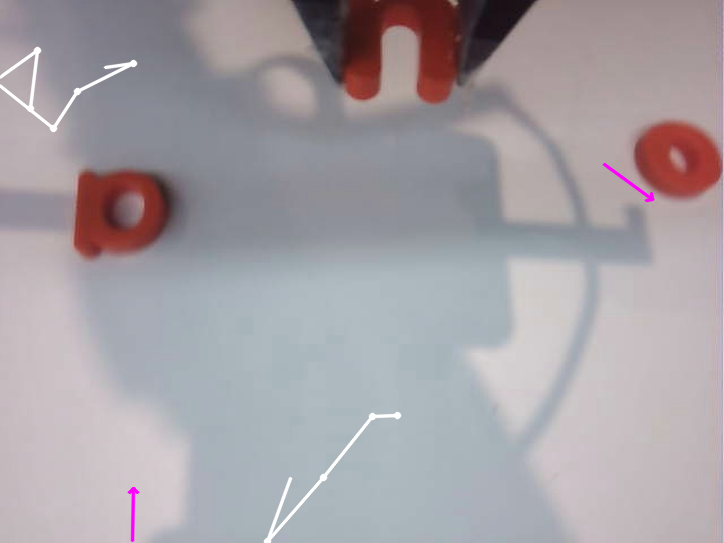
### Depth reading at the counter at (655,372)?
134 mm

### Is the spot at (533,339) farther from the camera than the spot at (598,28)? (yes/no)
no

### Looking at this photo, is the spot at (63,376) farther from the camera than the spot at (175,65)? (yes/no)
no

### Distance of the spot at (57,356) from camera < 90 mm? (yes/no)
no

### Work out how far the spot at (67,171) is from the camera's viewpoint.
138 mm

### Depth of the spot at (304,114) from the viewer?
151 mm

